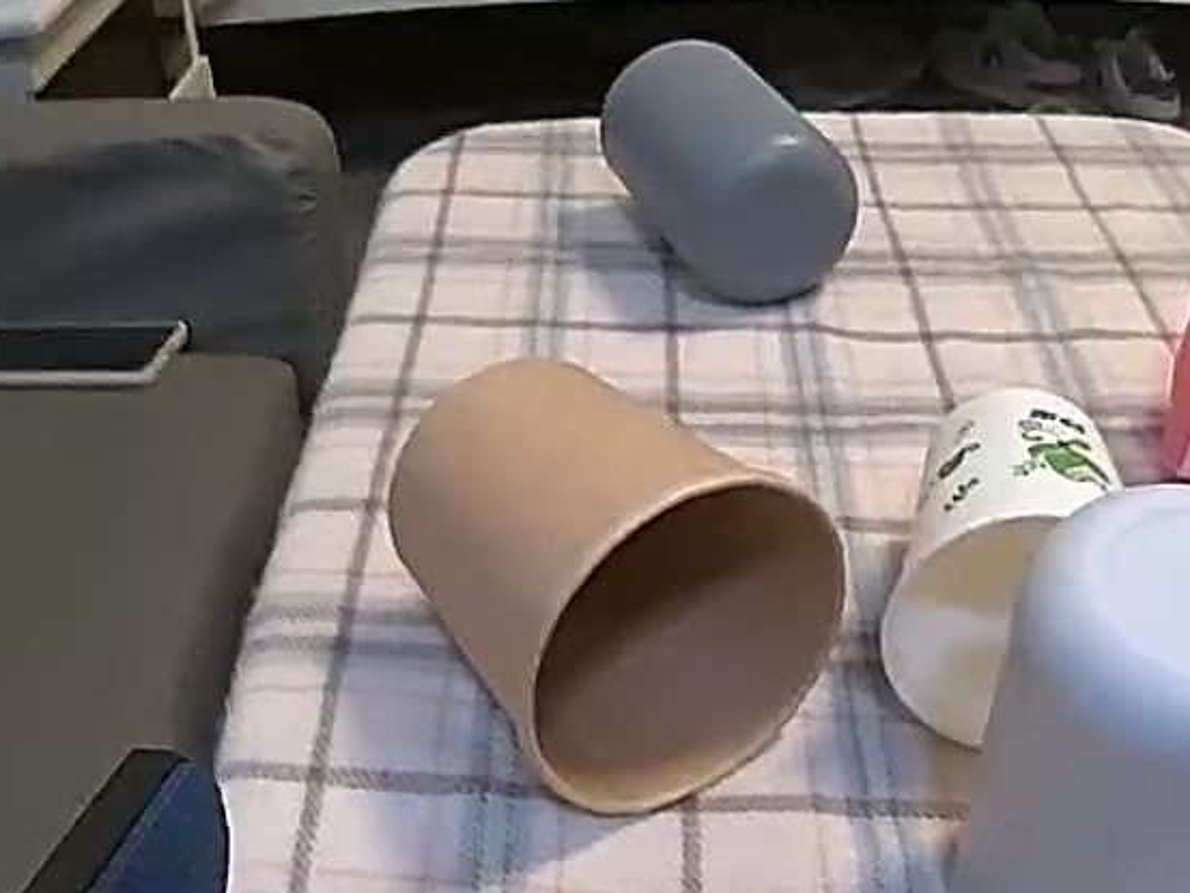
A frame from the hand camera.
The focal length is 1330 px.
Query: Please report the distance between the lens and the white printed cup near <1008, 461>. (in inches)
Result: 12.7 in
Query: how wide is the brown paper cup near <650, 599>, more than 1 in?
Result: yes
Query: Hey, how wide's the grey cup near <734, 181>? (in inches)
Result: 2.7 in
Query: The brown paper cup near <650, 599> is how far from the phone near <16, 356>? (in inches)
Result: 25.1 in
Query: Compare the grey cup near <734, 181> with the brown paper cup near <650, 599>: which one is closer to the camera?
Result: the brown paper cup
